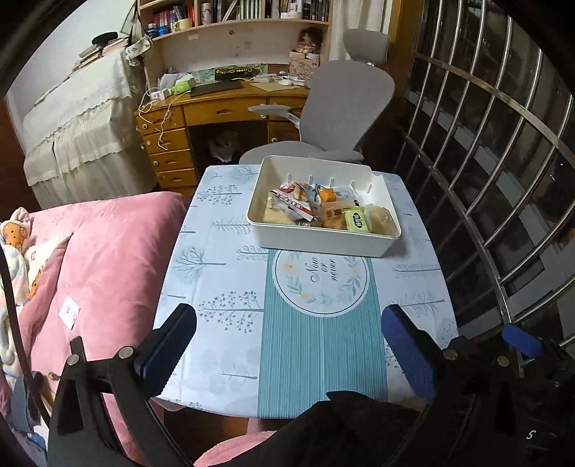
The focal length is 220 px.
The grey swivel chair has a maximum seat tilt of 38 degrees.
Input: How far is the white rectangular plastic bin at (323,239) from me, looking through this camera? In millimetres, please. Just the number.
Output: 456
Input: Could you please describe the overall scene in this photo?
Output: The photo looks down into a lived-in room with a table covered by a patterned cloth, on which a white bin of packaged items sits. A bed with pink bedding is on the left, and a wooden desk with a grey swivel chair stands at the back. Dark gripper arms reach in from the bottom corners, and a dark window with metal bars is on the right.
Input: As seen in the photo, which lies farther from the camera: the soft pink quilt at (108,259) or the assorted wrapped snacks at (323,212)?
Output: soft pink quilt
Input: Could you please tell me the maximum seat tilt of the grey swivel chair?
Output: 38 degrees
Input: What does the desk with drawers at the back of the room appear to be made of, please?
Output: It appears to be made of wood.
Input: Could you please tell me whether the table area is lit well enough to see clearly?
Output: Yes, the table area is brightly lit and easy to see.
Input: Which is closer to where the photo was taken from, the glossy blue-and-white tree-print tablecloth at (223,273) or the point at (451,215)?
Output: glossy blue-and-white tree-print tablecloth at (223,273)
